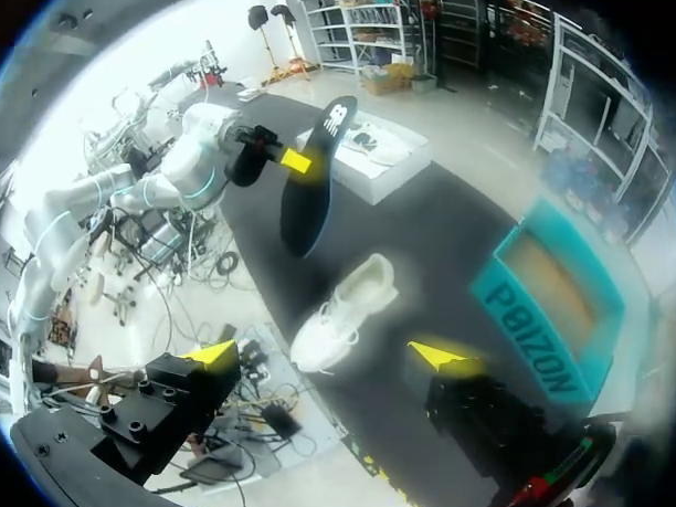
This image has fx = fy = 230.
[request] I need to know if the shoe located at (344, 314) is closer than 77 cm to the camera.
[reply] Yes.
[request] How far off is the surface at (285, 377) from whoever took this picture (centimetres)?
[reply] It's 104.6 cm away.
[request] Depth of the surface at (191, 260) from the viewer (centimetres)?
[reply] The depth is 168.2 cm.
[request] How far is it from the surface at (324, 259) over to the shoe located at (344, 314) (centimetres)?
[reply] The distance is about 22.1 cm.
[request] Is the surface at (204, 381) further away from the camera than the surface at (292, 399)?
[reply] No.
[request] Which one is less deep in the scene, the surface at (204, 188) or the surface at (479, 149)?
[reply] Should be the surface at (204, 188).
